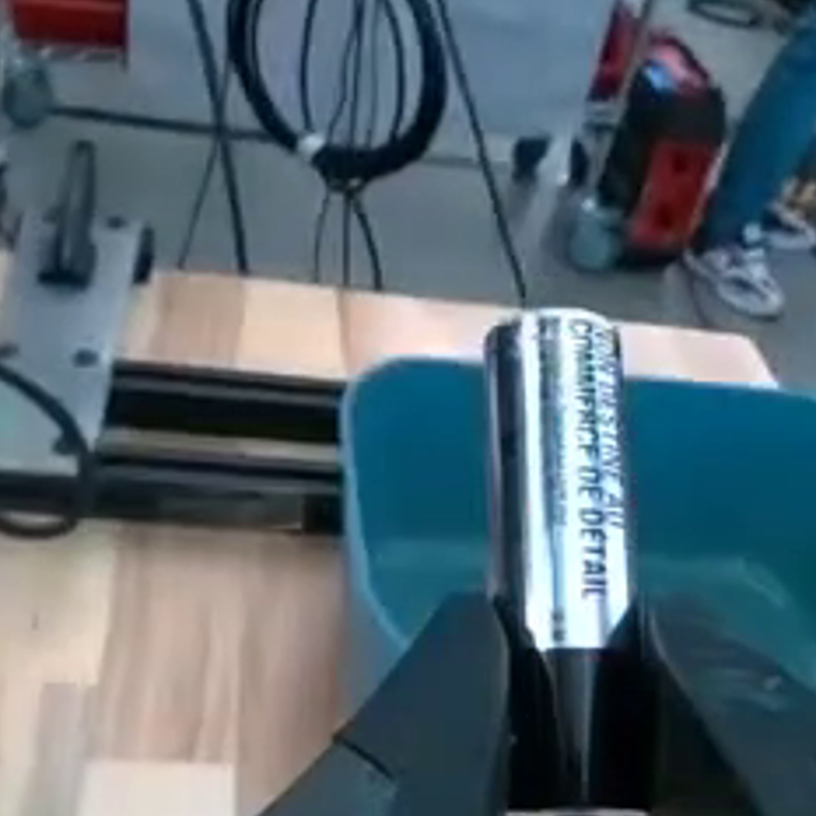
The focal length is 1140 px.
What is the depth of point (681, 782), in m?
0.081
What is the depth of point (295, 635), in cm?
38.9
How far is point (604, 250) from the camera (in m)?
2.399
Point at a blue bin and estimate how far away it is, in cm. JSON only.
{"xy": [800, 534], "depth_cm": 43.7}
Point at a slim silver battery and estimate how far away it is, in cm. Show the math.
Position in the image: (548, 351)
Edge pixels: (557, 312), (566, 803)
Size in pixels = sqrt((566 - 557)**2 + (803 - 312)**2) = 491 px
Actual size ~ 4.8 cm
Depth = focal length * actual size / size in pixels = 1140 * 4.8 / 491 = 11.1 cm
